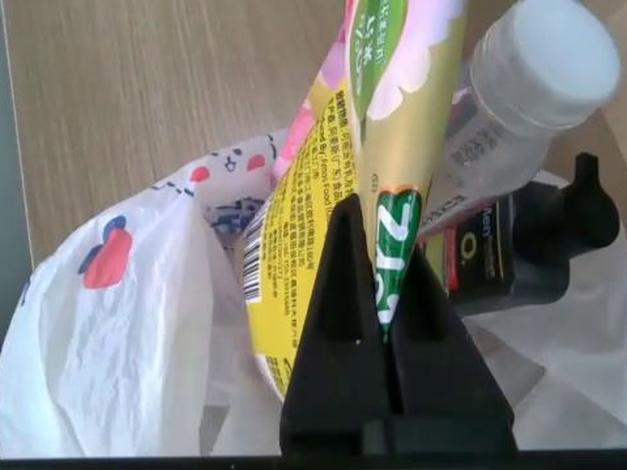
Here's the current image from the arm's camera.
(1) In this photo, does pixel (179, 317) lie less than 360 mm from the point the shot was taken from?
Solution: yes
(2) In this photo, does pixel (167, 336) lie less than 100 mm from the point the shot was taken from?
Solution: no
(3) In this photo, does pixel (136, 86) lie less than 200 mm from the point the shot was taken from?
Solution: no
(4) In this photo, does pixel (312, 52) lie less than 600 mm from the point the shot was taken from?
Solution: yes
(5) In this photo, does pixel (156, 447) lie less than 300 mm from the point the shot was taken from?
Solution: yes
